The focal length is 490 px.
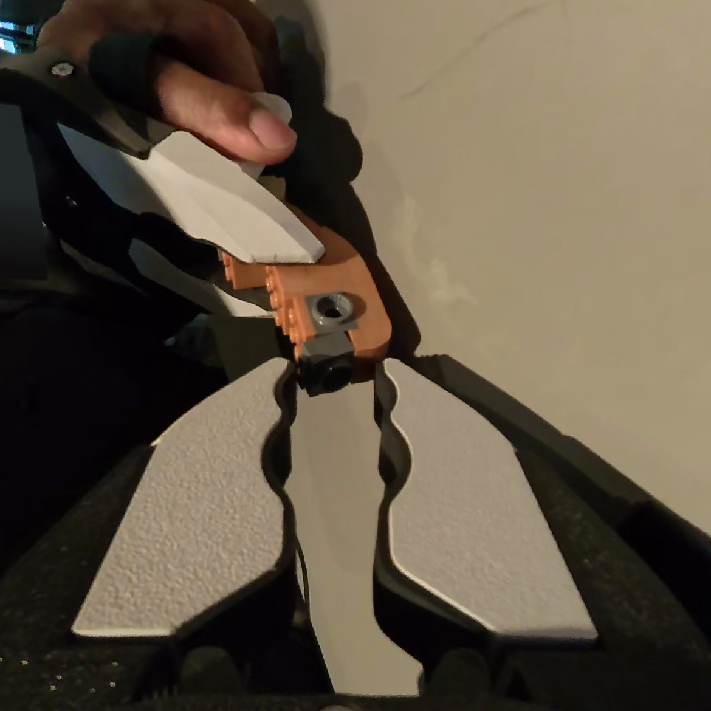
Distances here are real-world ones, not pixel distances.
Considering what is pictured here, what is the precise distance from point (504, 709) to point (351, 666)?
16.7cm

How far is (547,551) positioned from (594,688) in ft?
0.07

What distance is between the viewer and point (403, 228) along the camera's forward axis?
0.16 meters

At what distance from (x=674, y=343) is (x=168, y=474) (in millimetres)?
93

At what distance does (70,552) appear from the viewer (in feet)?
0.23

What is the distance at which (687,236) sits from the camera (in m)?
0.09

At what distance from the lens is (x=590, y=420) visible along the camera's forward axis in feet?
0.34

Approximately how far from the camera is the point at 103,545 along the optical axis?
0.230 ft

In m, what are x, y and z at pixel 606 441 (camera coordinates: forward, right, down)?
(0.100, 0.051, 0.018)

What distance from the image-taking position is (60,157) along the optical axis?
0.573ft

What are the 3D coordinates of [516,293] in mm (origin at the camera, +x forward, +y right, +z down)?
(120, 38, -14)

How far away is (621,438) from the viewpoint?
0.320ft

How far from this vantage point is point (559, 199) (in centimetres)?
11.1

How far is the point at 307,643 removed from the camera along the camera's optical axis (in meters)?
0.22

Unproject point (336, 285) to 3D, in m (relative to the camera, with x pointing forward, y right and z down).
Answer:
(0.152, -0.006, -0.021)

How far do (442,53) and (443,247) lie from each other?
5.2 centimetres
